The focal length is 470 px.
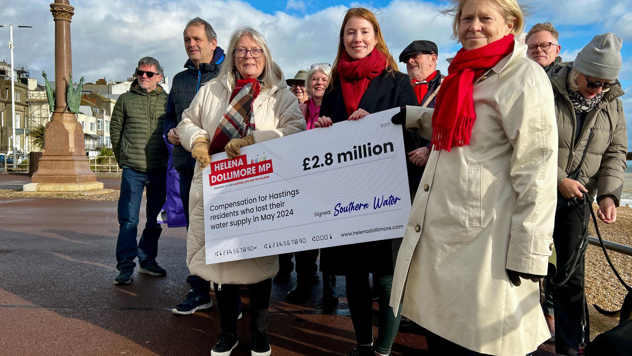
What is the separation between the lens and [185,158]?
12.8 ft

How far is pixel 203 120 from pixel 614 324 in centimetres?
369

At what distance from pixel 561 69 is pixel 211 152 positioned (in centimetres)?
236

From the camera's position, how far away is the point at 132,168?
204 inches

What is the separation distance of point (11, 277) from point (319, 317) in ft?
11.9

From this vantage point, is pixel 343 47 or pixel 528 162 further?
pixel 343 47

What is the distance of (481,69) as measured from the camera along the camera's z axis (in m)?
2.00

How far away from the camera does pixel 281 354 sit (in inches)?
131

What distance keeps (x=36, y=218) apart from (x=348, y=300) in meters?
9.33

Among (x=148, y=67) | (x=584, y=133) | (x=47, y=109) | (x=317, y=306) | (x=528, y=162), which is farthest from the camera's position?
(x=47, y=109)

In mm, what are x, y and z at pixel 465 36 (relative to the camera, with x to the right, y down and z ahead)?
(668, -629, 2058)

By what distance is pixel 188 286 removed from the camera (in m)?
5.02

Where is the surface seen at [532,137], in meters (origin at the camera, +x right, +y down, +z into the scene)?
(0.85, -0.16, 1.82)

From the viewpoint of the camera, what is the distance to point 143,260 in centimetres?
539

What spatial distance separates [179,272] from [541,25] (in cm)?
456

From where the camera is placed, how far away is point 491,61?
6.44ft

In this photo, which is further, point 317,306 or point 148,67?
point 148,67

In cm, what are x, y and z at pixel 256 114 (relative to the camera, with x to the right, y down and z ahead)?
(-42, -45, 329)

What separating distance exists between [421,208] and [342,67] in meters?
1.22

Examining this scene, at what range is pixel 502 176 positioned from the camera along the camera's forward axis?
1910 millimetres

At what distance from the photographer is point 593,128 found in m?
2.84

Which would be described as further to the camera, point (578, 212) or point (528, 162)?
point (578, 212)

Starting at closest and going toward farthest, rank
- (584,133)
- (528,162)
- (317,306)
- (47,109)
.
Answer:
1. (528,162)
2. (584,133)
3. (317,306)
4. (47,109)
